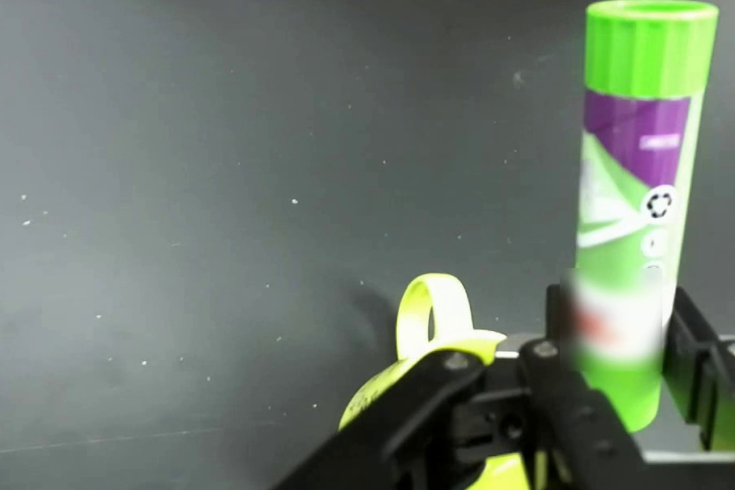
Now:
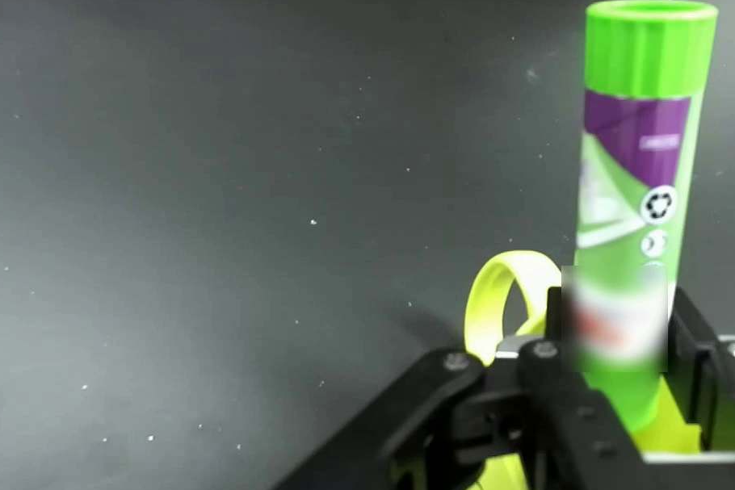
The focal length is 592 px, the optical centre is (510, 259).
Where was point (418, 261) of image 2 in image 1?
[376, 246]
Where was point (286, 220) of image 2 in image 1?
[271, 197]
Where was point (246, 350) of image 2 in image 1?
[224, 304]
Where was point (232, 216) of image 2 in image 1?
[227, 188]
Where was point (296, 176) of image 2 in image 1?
[286, 157]
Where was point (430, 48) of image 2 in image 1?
[429, 41]
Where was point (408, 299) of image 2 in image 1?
[361, 279]
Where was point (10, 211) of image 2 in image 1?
[49, 163]
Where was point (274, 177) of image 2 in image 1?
[267, 156]
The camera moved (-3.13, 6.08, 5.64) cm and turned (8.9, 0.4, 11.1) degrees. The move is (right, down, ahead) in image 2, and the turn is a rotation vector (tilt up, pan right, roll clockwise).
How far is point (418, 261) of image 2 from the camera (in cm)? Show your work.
Same point in image 1: (376, 246)
Lens distortion: small
With the camera's turn undone = (376, 246) rotated by (-8.9, -0.4, -11.1) degrees = (379, 365)
Disparity in y = 365 − 261 = 104 px
Pixels from centre = 365 − 259 = 106 px
Depth = (focal length × move down − pixels from centre × move ahead) / disparity = (592 × 6.08 − 106 × 5.64) / 104 = (3599.36 − 597.84) / 104 = 3001.52 / 104 = 28.9 cm
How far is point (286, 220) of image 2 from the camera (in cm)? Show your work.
Same point in image 1: (271, 197)
Lens distortion: small
With the camera's turn undone = (271, 197) rotated by (-8.9, -0.4, -11.1) degrees = (267, 336)
Disparity in y = 336 − 220 = 116 px
Pixels from centre = 336 − 259 = 77 px
Depth = (focal length × move down − pixels from centre × move ahead) / disparity = (592 × 6.08 − 77 × 5.64) / 116 = (3599.36 − 434.28) / 116 = 3165.08 / 116 = 27.3 cm
